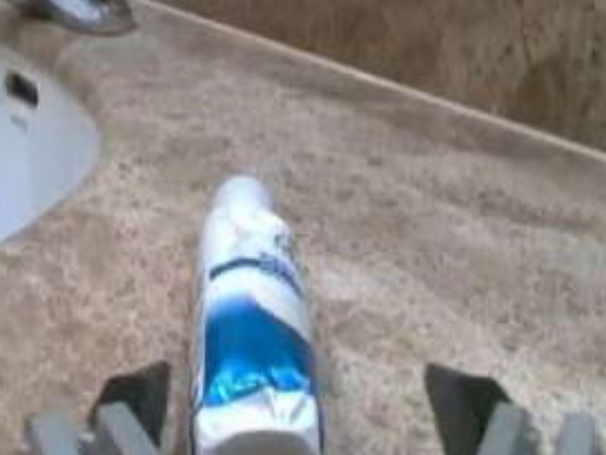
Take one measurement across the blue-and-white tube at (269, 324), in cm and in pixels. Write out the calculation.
Physical size ≈ 3.3 cm
Endpoints: (194, 324), (310, 324)
Size in pixels = 310 − 194 = 116 px
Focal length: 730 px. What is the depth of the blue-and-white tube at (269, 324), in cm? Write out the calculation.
Depth = focal length × physical size / size in pixels = 730 × 3.3 / 116 = 20.8 cm
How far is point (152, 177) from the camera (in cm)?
36.3
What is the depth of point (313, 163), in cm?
37.6
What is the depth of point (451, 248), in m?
0.315
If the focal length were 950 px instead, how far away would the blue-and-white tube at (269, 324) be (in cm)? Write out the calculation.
Depth = focal length × physical size / size in pixels = 950 × 3.3 / 116 = 27.0 cm
